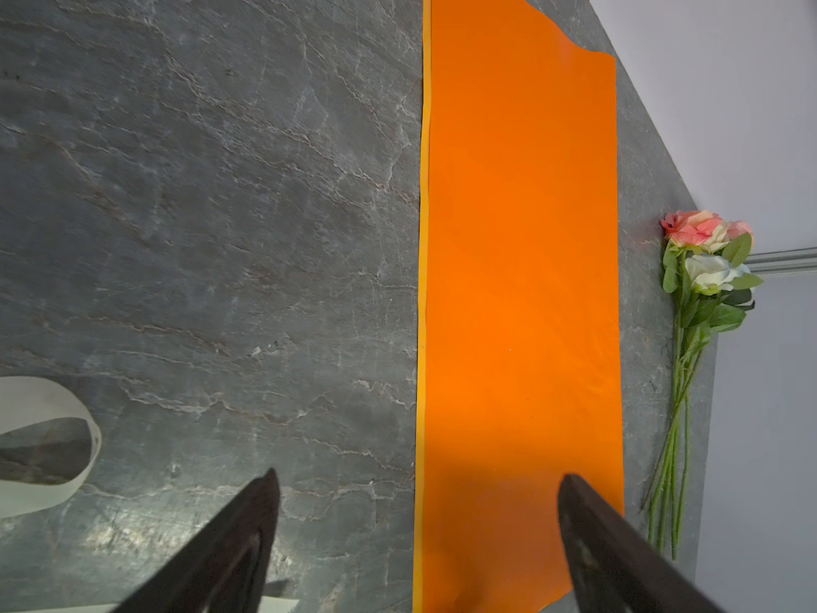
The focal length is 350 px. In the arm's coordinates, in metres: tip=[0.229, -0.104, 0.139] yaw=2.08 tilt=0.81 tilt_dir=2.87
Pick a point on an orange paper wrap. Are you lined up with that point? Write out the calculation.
Orange paper wrap: pixel (517, 266)
Spot straight below the gripper: (269, 411)
Error right in the picture ~ 0.218 m
Error up in the picture ~ 0.098 m
Picture right, in the arm's axes = (cos(yaw), sin(yaw)) = (cos(2.08), sin(2.08)) = (-0.487, 0.873)
Picture up, in the arm's axes = (-sin(yaw), cos(yaw)) = (-0.873, -0.487)
Move = error right * picture right + error up * picture up = 0.218 * (-0.487, 0.873) + 0.098 * (-0.873, -0.487) = (-0.192, 0.143) m
New position = tip + move = (0.229, -0.104) + (-0.192, 0.143) = (0.037, 0.039) m
Length of the move = sqrt((-0.192)**2 + 0.143**2) = 0.239 m
Lined up (within 0.02 m)? 0.239 >= 0.02, so no
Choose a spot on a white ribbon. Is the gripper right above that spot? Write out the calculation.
White ribbon: pixel (19, 451)
Spot straight below the gripper: (269, 411)
Error right in the picture ~ -0.098 m
Error up in the picture ~ -0.003 m
Picture right, in the arm's axes = (cos(yaw), sin(yaw)) = (cos(2.08), sin(2.08)) = (-0.487, 0.873)
Picture up, in the arm's axes = (-sin(yaw), cos(yaw)) = (-0.873, -0.487)
Move = error right * picture right + error up * picture up = -0.098 * (-0.487, 0.873) + (-0.003) * (-0.873, -0.487) = (0.050, -0.084) m
New position = tip + move = (0.229, -0.104) + (0.050, -0.084) = (0.279, -0.188) m
Length of the move = sqrt(0.050**2 + (-0.084)**2) = 0.098 m
Lined up (within 0.02 m)? 0.098 >= 0.02, so no
